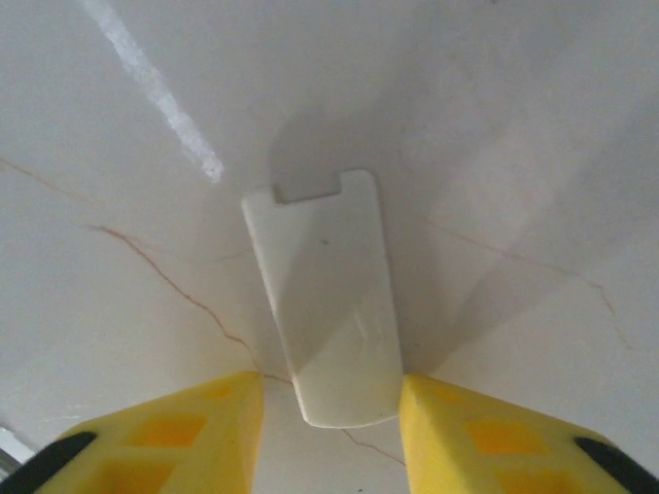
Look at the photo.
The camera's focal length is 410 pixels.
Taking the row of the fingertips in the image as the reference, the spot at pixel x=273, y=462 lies below it.
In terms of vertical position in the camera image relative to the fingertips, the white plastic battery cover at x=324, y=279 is further up.
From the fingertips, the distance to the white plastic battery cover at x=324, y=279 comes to 29 mm.
